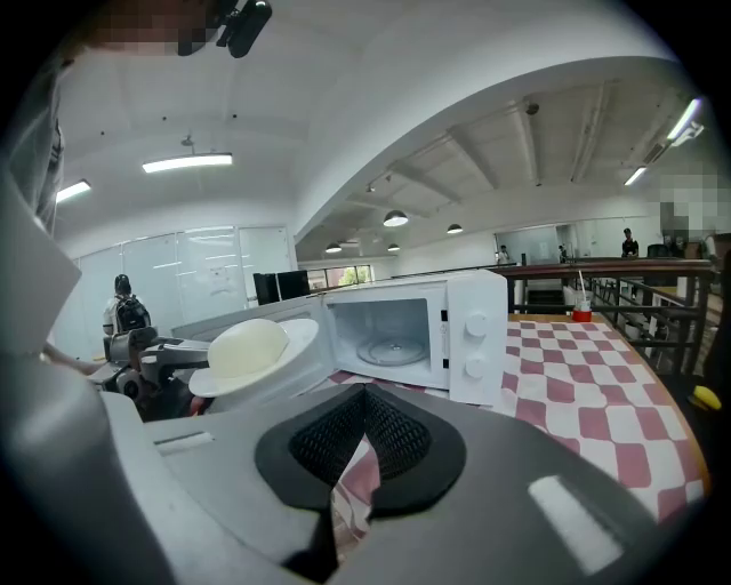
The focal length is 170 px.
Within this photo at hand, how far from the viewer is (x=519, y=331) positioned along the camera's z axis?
0.551 metres

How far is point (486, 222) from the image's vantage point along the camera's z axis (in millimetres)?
4355

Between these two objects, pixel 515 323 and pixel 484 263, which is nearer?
pixel 515 323

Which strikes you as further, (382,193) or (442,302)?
(382,193)

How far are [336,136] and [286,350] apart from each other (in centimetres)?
270.9

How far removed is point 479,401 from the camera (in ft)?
0.874

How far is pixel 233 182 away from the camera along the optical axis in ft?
7.982

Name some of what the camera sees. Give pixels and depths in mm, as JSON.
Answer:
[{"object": "dish", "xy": [247, 349], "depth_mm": 134}]

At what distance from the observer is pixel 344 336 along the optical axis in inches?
22.10

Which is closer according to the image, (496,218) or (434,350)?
(434,350)

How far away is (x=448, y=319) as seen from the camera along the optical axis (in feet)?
0.977

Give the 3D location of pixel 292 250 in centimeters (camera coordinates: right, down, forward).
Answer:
(-149.5, -92.0, 331.5)

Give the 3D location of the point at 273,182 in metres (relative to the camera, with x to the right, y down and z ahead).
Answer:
(-1.877, -2.305, 2.890)

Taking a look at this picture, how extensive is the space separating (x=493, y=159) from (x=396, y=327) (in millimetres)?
4849

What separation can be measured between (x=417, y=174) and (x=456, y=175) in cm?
108.2

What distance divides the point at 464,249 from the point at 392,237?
8.001ft

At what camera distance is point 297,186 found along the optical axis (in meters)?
2.912

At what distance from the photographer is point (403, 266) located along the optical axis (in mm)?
5938
